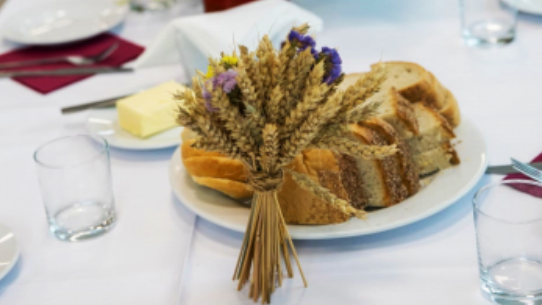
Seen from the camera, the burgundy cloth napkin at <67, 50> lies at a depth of 2.18 m.
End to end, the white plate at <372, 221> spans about 0.29 m.
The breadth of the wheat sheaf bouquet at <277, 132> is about 0.19 m.
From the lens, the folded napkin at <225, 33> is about 1.91 m away.
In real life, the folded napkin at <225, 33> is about 0.21 m long.
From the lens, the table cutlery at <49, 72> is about 2.11 m away.
